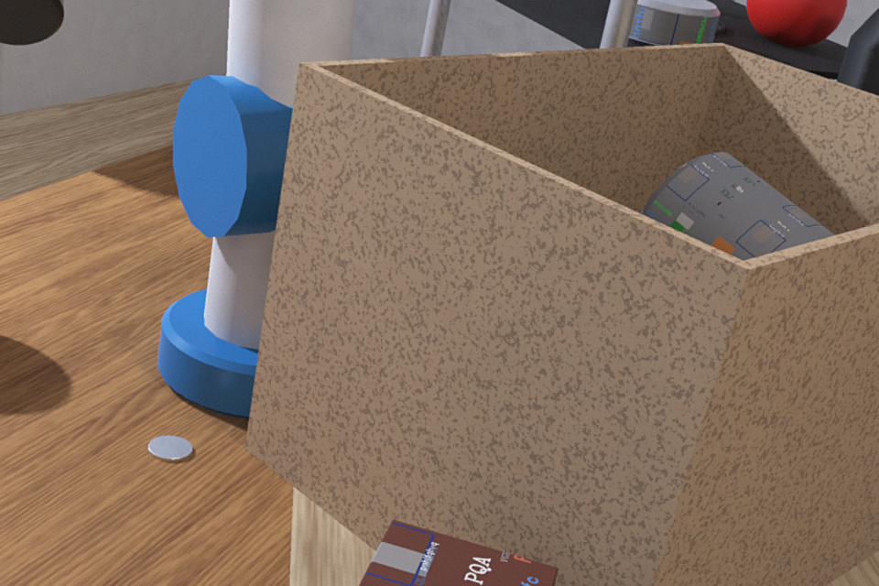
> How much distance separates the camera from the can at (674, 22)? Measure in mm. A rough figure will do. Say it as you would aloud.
nine hundred fifty-two millimetres
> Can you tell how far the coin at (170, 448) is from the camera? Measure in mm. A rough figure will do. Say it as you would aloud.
six hundred eighty-four millimetres
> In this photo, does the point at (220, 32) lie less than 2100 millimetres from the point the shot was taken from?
no
